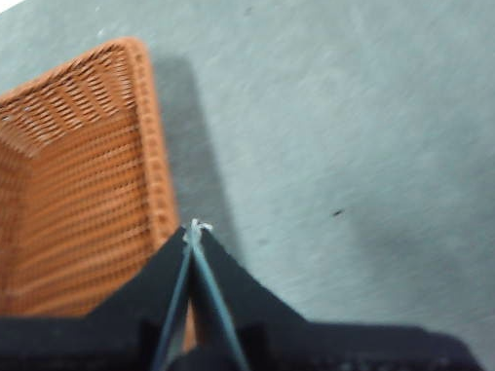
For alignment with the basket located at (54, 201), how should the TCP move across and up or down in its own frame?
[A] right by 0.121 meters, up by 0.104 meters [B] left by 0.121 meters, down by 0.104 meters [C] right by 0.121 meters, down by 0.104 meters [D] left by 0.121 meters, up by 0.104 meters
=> [B] left by 0.121 meters, down by 0.104 meters
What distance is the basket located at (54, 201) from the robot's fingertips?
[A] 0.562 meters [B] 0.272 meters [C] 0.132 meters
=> [B] 0.272 meters
